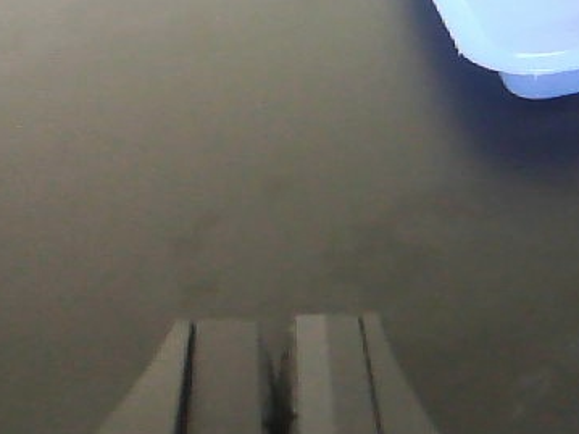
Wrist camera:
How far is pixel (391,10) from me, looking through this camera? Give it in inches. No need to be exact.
18 inches

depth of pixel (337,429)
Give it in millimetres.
89 millimetres

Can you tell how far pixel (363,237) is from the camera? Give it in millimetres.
319 millimetres

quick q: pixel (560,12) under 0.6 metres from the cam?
yes

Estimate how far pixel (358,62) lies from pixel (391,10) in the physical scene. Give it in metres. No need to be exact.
0.05 metres

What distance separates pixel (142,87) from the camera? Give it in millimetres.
439 millimetres

